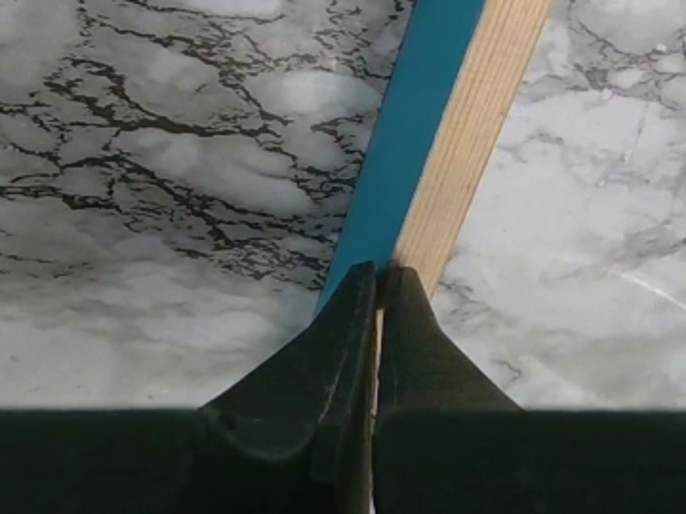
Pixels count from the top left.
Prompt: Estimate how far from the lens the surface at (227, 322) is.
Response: 6.6 inches.

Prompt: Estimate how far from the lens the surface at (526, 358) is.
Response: 8.8 inches.

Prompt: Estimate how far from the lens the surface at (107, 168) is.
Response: 5.3 inches.

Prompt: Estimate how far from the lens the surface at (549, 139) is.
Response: 6.8 inches.

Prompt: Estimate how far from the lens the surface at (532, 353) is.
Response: 8.8 inches.

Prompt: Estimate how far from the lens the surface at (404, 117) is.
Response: 5.5 inches.

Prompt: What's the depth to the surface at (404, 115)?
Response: 5.5 inches.

